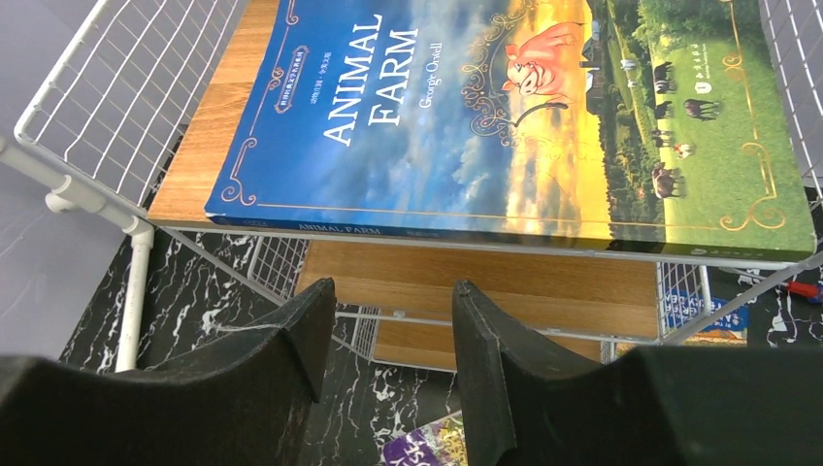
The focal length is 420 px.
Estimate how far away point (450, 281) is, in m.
0.344
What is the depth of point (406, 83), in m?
0.179
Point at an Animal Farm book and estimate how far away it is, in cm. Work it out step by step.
Location: (555, 123)
Edges: (248, 99), (788, 132)
Apparent size = √((788 - 248)² + (132 - 99)²) = 541 px
Physical size ≈ 21.0 cm
Depth = focal length · physical size / apparent size = 420 · 21.0 / 541 = 16.3 cm
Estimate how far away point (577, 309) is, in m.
0.311
